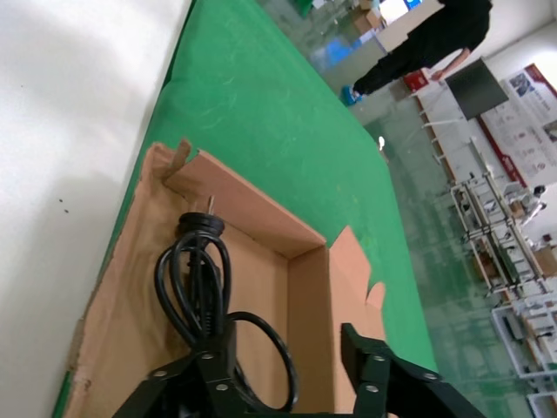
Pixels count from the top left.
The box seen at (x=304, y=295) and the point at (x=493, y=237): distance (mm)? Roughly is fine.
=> Roughly 5627 millimeters.
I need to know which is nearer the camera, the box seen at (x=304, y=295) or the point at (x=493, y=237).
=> That's the box seen at (x=304, y=295).
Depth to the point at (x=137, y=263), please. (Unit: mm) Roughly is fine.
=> 251 millimeters.
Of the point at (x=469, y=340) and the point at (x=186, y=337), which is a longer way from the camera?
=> Looks like the point at (x=469, y=340).
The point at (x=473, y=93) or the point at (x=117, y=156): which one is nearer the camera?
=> The point at (x=117, y=156) is nearer.
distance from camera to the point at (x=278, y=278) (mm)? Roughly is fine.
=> I'd estimate 375 millimeters.
